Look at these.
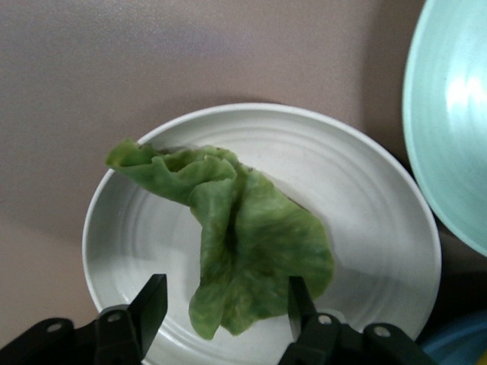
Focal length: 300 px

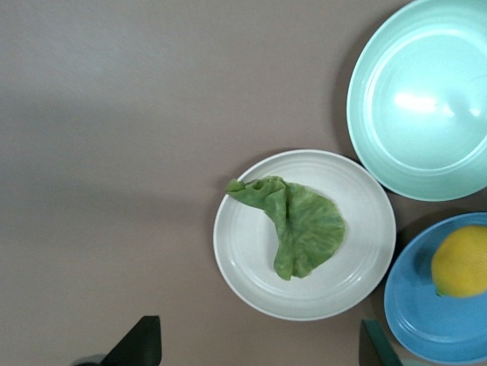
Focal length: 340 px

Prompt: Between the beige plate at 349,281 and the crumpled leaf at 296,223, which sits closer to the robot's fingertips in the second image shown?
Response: the crumpled leaf

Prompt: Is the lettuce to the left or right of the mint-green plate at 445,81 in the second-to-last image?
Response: left

